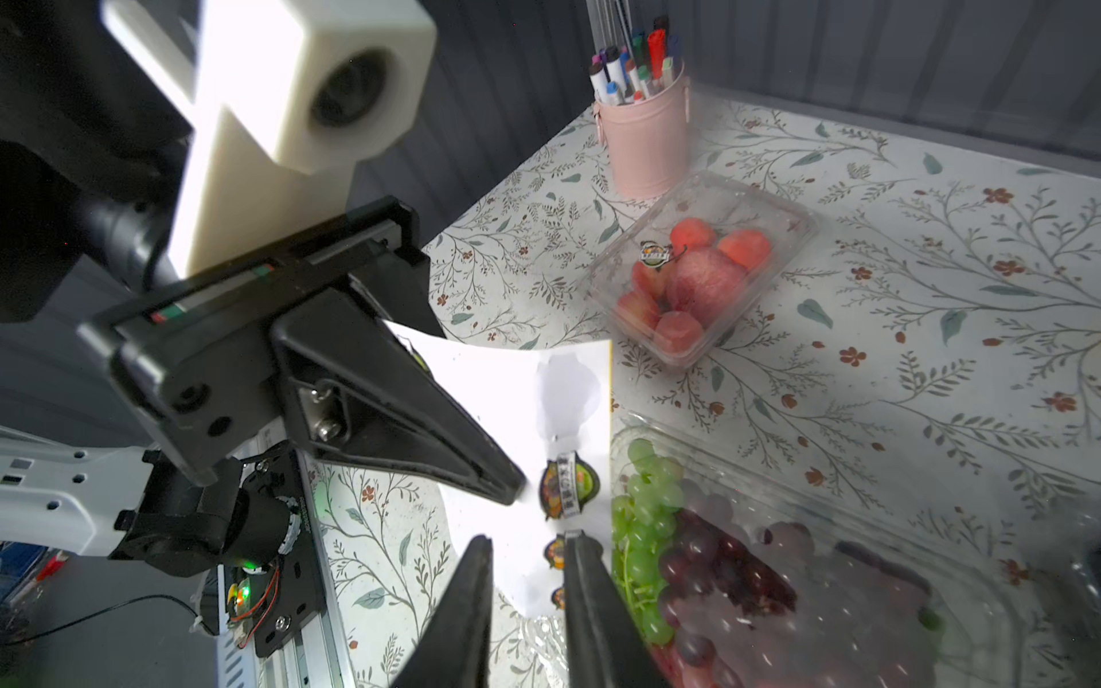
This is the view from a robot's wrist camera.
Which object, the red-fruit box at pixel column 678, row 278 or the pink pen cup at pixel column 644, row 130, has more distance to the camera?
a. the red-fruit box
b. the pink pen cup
b
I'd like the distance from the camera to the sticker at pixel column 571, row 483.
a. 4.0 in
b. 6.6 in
a
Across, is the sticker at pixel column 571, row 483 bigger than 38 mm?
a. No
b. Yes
a
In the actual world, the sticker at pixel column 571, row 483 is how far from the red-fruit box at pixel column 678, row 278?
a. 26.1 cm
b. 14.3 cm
a
